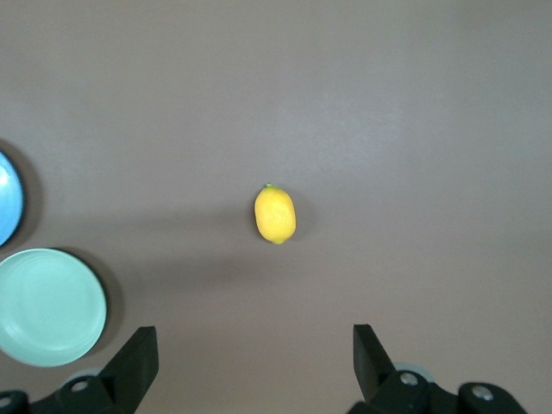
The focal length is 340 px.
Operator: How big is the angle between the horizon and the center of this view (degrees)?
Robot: 84 deg
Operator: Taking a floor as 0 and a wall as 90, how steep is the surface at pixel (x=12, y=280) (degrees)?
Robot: 16 deg
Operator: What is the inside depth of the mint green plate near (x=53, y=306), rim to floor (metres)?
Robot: 0.011 m
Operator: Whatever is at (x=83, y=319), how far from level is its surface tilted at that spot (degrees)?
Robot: 5 deg
